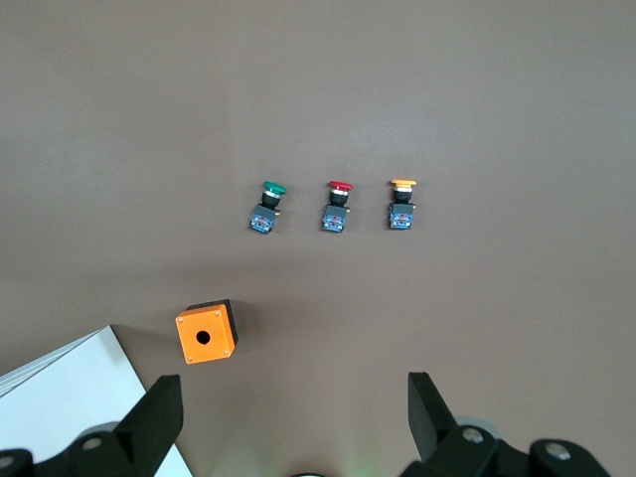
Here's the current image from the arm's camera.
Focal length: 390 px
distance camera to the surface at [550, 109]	24.2 inches
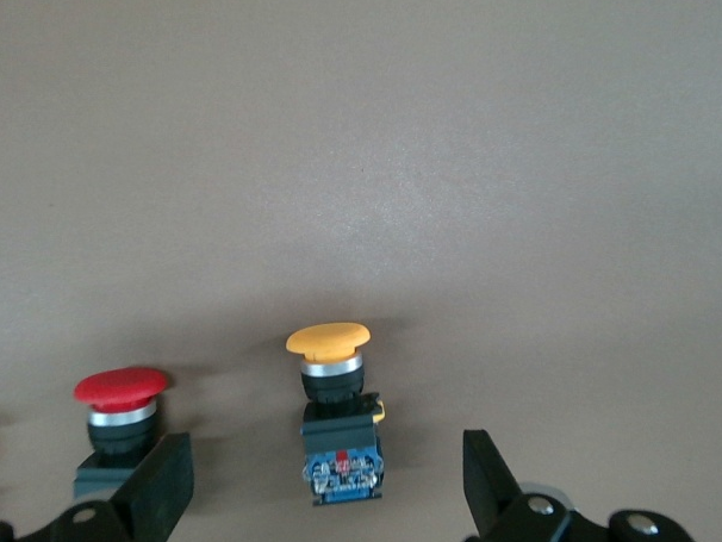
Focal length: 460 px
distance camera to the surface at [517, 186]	9.4 inches
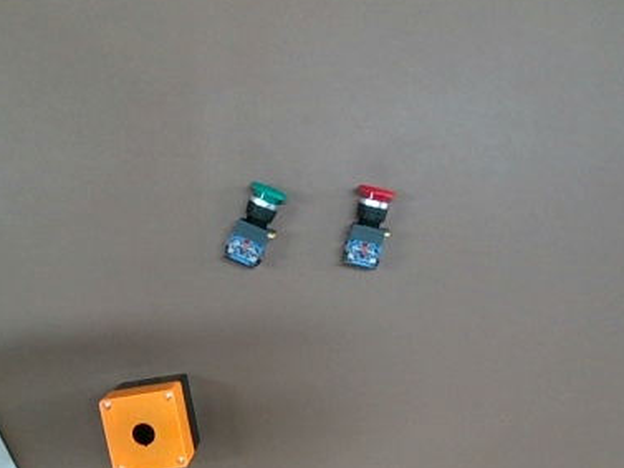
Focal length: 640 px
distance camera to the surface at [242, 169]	25.6 inches
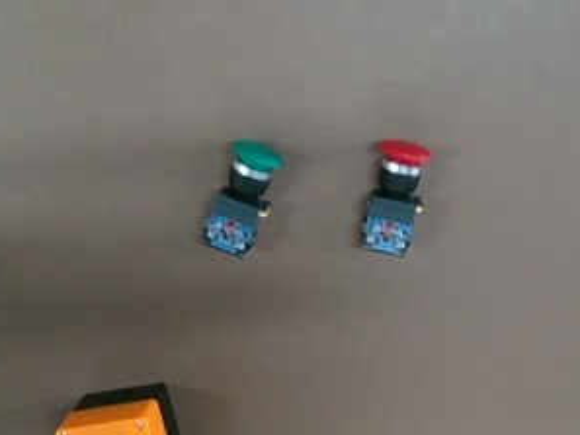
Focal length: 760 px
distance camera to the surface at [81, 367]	24.4 inches
